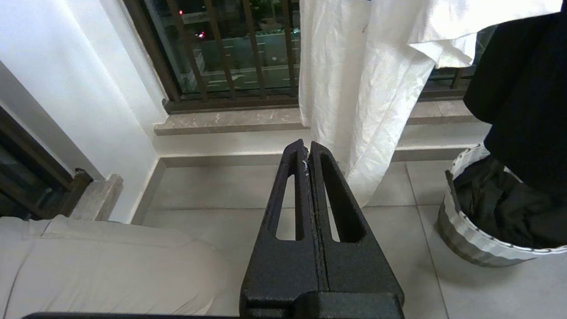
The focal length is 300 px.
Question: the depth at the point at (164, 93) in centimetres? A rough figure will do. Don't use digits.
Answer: One hundred thirty centimetres.

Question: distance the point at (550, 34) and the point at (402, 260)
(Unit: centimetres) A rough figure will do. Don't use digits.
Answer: Eighty-two centimetres.

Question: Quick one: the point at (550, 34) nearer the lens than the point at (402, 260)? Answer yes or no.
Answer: Yes.

